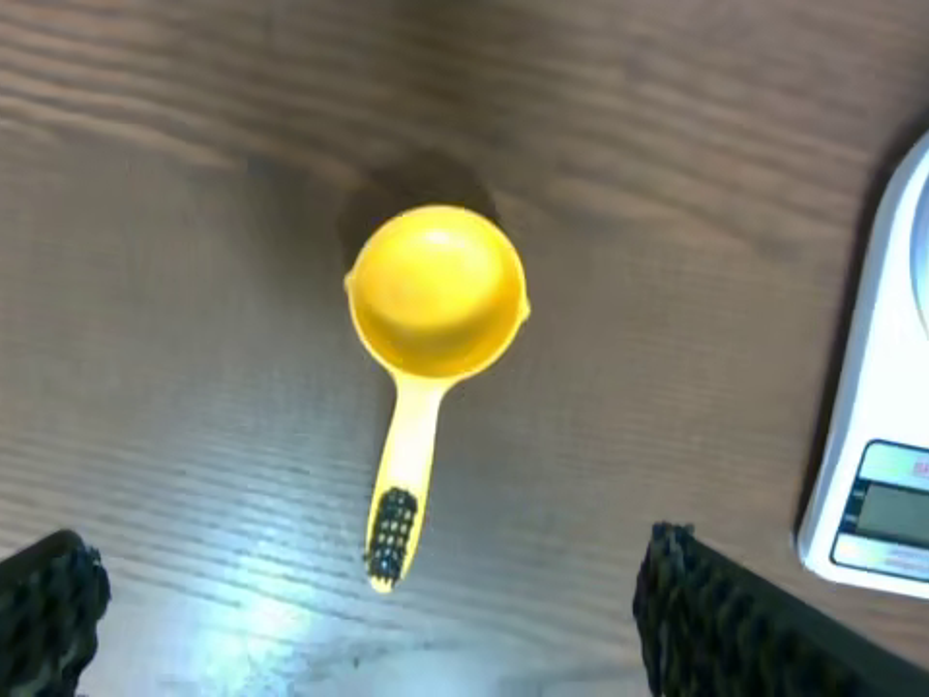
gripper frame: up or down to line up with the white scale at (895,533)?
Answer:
down
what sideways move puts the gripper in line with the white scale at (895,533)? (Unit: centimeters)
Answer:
21.2 centimeters right
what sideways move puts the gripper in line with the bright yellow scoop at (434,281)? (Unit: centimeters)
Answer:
2.3 centimeters right
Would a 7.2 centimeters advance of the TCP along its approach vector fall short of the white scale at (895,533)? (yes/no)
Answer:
yes
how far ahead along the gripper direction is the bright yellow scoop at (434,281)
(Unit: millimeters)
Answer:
166 millimeters
